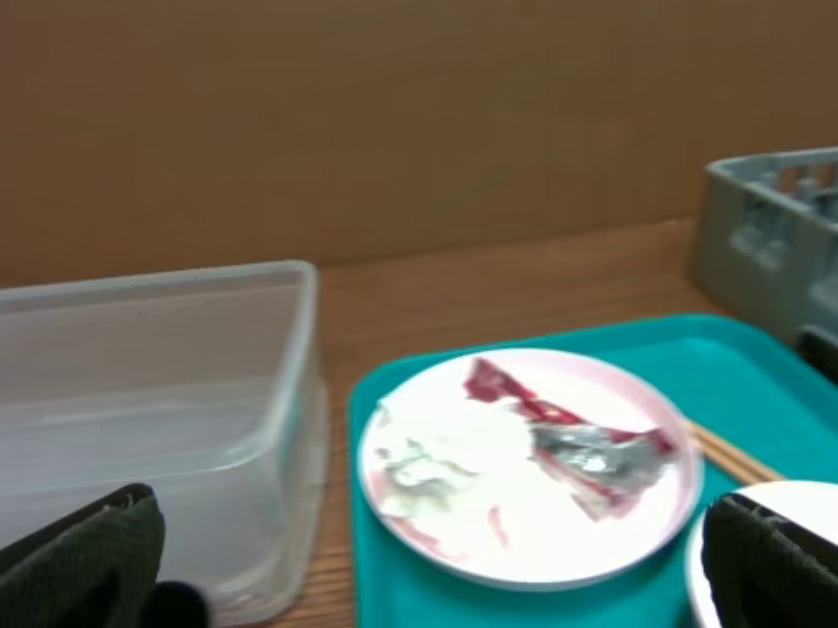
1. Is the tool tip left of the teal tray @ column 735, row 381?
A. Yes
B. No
A.
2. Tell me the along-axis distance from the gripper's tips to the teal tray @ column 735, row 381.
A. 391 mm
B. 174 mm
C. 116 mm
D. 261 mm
D.
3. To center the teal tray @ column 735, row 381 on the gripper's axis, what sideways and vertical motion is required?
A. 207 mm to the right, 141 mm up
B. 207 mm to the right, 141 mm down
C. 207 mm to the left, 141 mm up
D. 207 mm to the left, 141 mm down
B.
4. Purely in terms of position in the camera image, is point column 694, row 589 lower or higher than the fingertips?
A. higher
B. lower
B.
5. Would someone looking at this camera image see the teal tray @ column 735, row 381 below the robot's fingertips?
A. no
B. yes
A.
